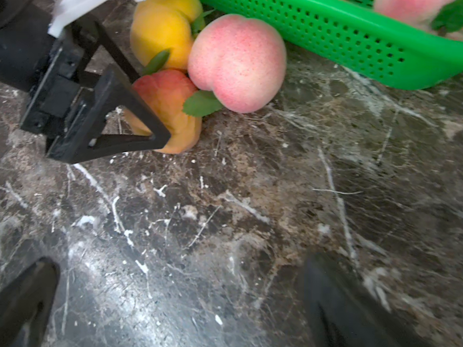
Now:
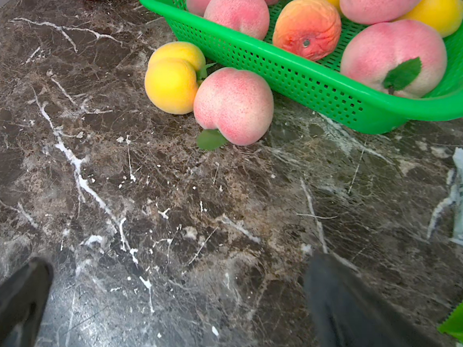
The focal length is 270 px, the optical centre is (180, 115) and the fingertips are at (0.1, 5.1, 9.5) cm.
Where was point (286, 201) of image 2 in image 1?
[300, 174]
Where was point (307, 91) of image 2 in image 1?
[330, 40]
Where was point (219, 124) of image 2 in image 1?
[213, 86]
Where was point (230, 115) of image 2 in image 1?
[226, 77]
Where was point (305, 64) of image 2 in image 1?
[328, 2]
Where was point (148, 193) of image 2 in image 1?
[142, 168]
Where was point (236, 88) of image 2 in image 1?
[236, 43]
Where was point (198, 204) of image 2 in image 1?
[198, 179]
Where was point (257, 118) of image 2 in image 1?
[259, 82]
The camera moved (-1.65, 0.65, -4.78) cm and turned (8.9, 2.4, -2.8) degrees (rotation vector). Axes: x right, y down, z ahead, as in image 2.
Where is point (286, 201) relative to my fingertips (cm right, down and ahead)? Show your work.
Same point in image 1: (300, 174)
Lens distortion: small, but non-square pixels can throw off triangulation
Depth ≈ 27.2 cm
Right of the camera ≈ 10.6 cm
Down from the camera ≈ 8.1 cm
Offset = (right, down, depth) - fingertips = (10.6, 8.1, 27.2) - (0.1, 5.1, 9.5) = (10.5, 3.0, 17.7) cm
Between the fingers? no
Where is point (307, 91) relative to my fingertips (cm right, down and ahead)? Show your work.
Same point in image 1: (330, 40)
Lens distortion: small
With the camera's turn undone = (330, 40) rotated by (-8.9, -2.4, 2.8) degrees = (314, 91)
Disparity in x = 314 - 307 = 7 px, too small to triangulate
Depth ≈ 27.9 cm
Right of the camera ≈ 13.2 cm
Down from the camera ≈ -2.3 cm
Offset = (right, down, depth) - fingertips = (13.2, -2.3, 27.9) - (0.1, 5.1, 9.5) = (13.1, -7.4, 18.4) cm
Between the fingers? no
